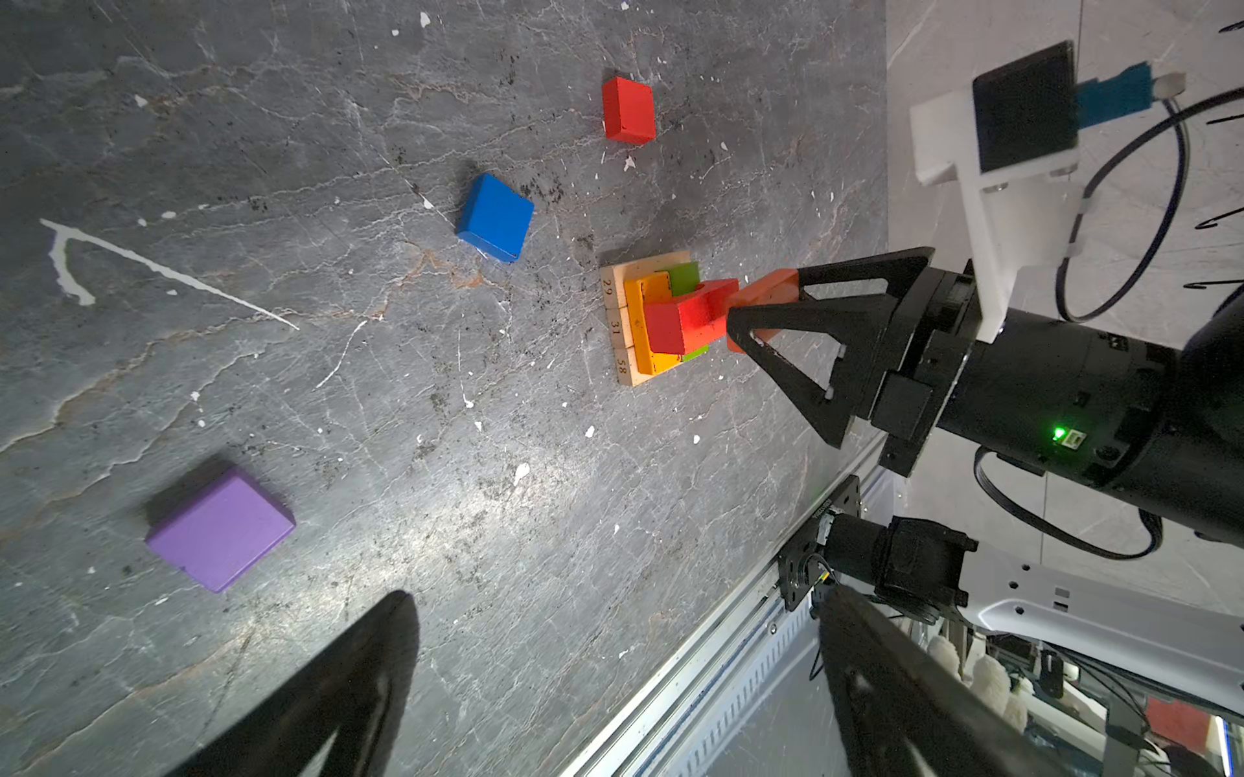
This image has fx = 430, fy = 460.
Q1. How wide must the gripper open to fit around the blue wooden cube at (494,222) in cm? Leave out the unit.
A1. 3.1

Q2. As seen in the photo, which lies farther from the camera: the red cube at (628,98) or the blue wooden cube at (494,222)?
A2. red cube

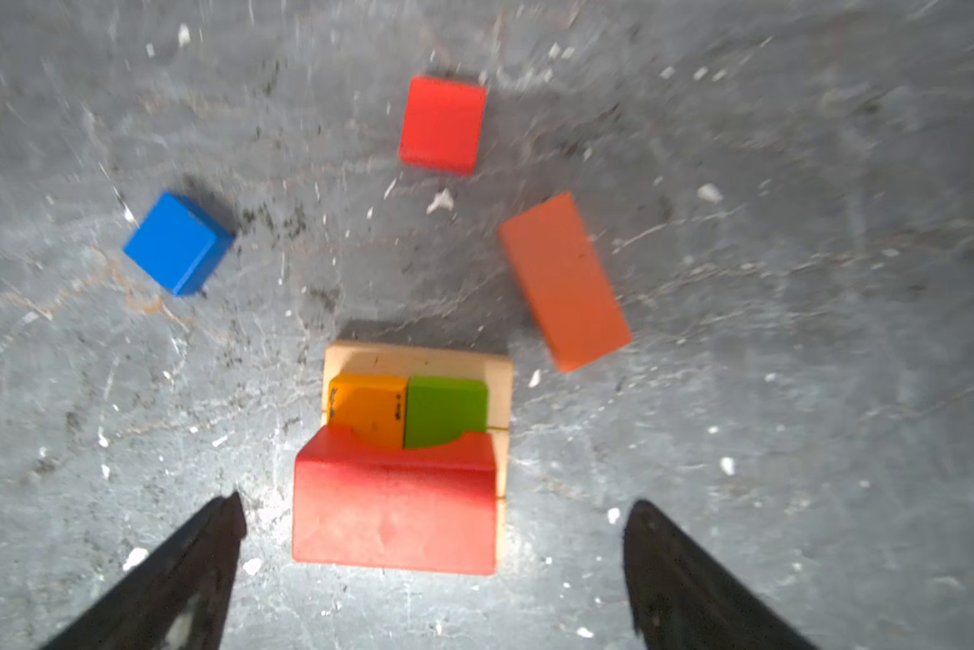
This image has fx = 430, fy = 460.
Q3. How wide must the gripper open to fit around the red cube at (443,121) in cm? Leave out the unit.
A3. 3.0

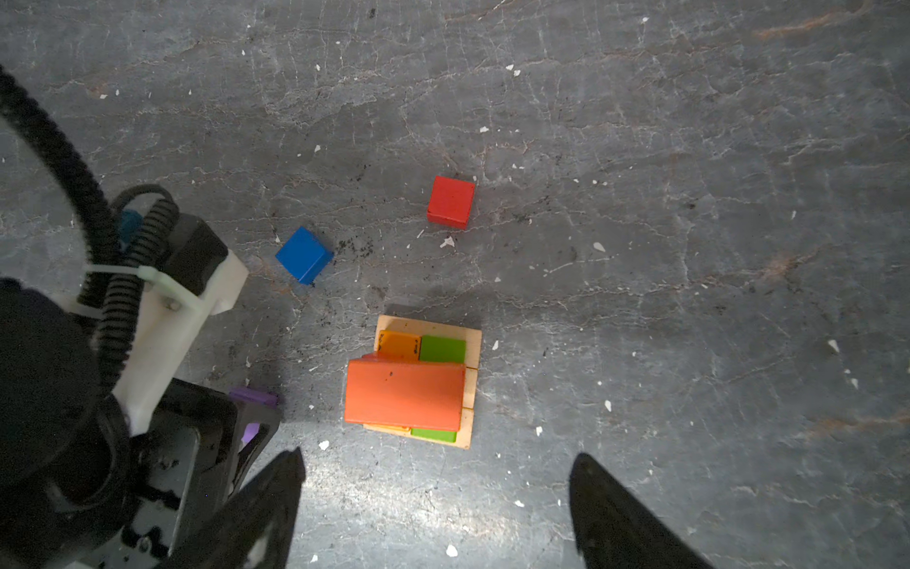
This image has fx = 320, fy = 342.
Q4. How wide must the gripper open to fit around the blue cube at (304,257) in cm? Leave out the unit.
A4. 3.3

